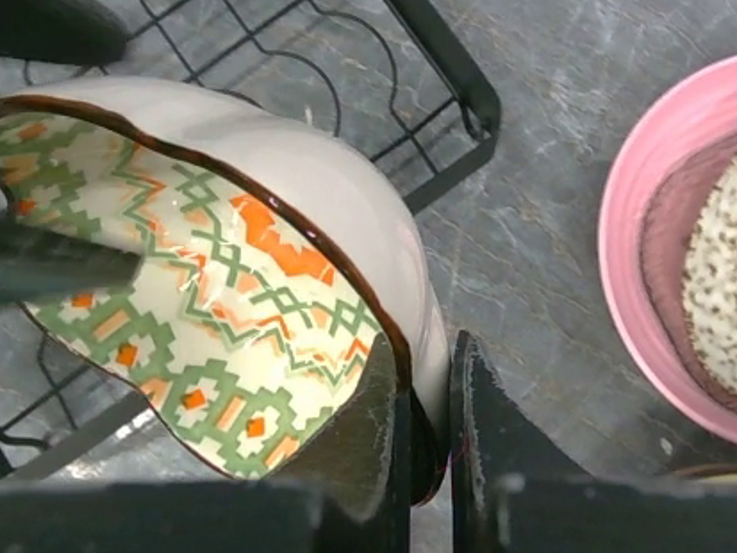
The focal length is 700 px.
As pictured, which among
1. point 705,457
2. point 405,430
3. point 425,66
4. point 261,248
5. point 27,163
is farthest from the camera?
point 425,66

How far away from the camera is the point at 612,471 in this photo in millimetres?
341

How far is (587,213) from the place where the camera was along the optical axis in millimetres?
353

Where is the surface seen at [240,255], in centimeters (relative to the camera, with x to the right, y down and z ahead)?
(-2.9, -0.5, 16.6)

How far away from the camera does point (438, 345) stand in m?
0.124

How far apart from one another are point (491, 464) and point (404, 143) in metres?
0.303

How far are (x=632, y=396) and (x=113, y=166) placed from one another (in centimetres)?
28.3

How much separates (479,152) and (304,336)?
0.170 meters

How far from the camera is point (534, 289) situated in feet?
1.159

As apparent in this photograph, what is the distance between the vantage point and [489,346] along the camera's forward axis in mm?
354

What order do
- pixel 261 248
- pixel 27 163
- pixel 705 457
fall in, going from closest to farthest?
1. pixel 27 163
2. pixel 261 248
3. pixel 705 457

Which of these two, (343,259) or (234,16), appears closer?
(343,259)

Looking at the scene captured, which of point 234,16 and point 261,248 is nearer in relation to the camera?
point 261,248

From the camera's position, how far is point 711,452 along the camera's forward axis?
1.100 feet

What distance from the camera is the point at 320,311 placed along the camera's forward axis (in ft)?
0.544

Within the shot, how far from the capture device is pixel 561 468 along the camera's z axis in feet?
0.256

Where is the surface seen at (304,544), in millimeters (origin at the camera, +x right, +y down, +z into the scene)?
(-3, 13, 33)

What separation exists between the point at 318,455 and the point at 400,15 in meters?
0.315

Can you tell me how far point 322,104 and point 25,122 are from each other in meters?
0.265

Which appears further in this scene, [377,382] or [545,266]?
[545,266]

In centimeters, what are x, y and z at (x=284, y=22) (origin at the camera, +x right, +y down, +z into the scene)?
(-4.5, -13.8, 38.1)

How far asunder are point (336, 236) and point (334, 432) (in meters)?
0.027

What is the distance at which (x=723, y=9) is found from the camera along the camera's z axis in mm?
353
